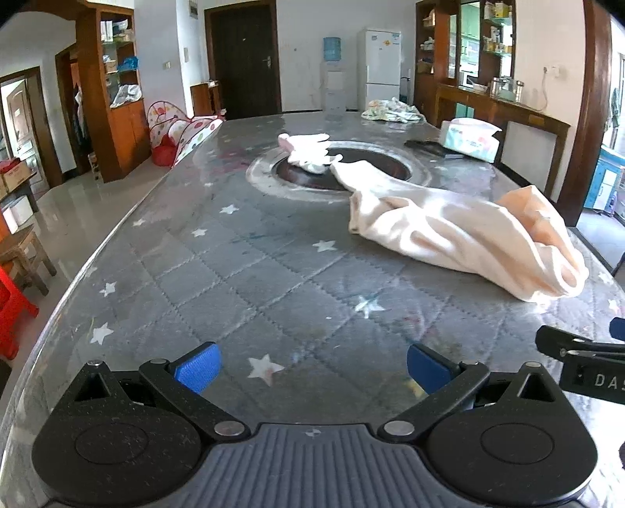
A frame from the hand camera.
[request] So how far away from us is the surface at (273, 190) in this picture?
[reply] approximately 15.7 inches
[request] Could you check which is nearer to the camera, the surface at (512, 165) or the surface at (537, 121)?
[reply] the surface at (537, 121)
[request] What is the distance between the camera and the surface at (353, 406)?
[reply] approximately 6.4 inches
